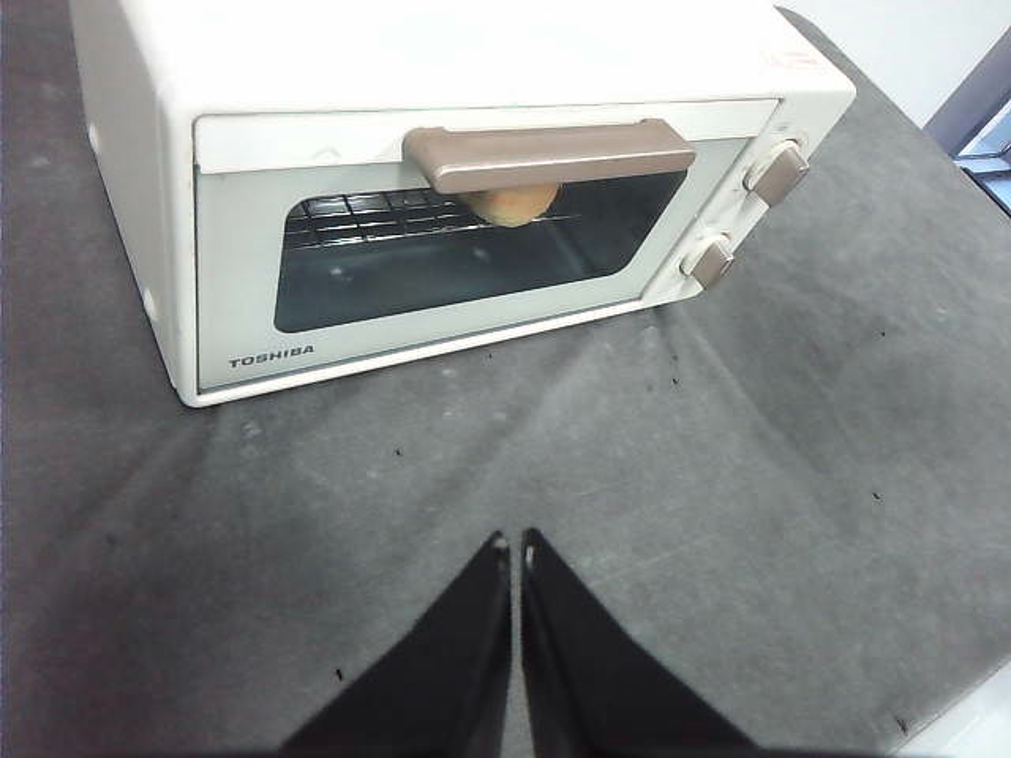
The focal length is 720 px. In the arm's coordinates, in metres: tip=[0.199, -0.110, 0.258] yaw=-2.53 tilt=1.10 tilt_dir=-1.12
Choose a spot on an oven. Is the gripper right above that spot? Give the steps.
Oven: pixel (237, 269)
Going straight down, the gripper lands: below the picture
Offset right in the picture ~ -0.088 m
Offset up in the picture ~ 0.163 m
Picture right, in the arm's axes = (cos(yaw), sin(yaw)) = (cos(-2.53), sin(-2.53)) = (-0.819, -0.574)
Picture up, in the arm's axes = (-sin(yaw), cos(yaw)) = (0.574, -0.819)
Move = offset right * picture right + offset up * picture up = -0.088 * (-0.819, -0.574) + 0.163 * (0.574, -0.819) = (0.166, -0.083) m
Goal = tip + move = (0.199, -0.110) + (0.166, -0.083) = (0.365, -0.193) m
Length of the move = sqrt(0.166**2 + (-0.083)**2) = 0.186 m
Lined up (within 0.02 m)? 0.186 >= 0.02, so no
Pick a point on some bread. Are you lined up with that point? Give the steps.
Bread: pixel (518, 204)
Going straight down, the gripper lands: below the picture
Offset right in the picture ~ 0.032 m
Offset up in the picture ~ 0.253 m
Picture right, in the arm's axes = (cos(yaw), sin(yaw)) = (cos(-2.53), sin(-2.53)) = (-0.819, -0.574)
Picture up, in the arm's axes = (-sin(yaw), cos(yaw)) = (0.574, -0.819)
Move = offset right * picture right + offset up * picture up = 0.032 * (-0.819, -0.574) + 0.253 * (0.574, -0.819) = (0.119, -0.226) m
Goal = tip + move = (0.199, -0.110) + (0.119, -0.226) = (0.318, -0.336) m
Length of the move = sqrt(0.119**2 + (-0.226)**2) = 0.255 m
Lined up (within 0.02 m)? 0.255 >= 0.02, so no
